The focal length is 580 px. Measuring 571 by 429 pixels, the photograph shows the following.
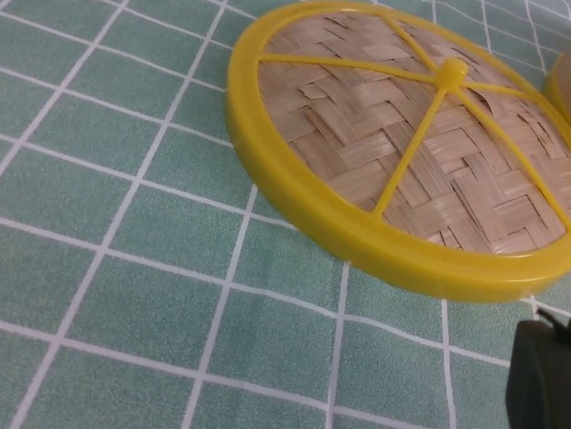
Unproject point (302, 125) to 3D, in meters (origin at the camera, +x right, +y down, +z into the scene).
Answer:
(0.008, -0.042, 0.273)

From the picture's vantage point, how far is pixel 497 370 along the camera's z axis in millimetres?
241

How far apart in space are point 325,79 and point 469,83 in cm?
8.4

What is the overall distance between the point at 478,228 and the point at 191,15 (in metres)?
0.20

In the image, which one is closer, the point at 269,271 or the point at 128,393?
the point at 128,393

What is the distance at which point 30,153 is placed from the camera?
24.5cm

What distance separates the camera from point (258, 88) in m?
0.29

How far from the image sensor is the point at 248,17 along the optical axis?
1.179 ft

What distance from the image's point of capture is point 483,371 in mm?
238

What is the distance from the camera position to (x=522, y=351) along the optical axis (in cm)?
10.8

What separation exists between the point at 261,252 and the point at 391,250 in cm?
5.4

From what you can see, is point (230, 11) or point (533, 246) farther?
point (230, 11)

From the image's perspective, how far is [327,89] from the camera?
289 mm

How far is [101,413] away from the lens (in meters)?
0.19

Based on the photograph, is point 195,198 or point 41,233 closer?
point 41,233

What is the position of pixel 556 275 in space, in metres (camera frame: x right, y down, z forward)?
(0.128, 0.029, 0.267)

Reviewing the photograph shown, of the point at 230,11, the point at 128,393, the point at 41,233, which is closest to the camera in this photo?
the point at 128,393

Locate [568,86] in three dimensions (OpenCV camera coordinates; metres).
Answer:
(0.189, -0.085, 0.378)

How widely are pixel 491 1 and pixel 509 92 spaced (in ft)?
0.63

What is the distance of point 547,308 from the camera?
27.4 cm

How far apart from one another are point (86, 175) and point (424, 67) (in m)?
0.18

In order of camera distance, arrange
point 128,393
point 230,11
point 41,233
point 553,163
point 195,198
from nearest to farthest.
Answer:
point 128,393 < point 41,233 < point 195,198 < point 553,163 < point 230,11
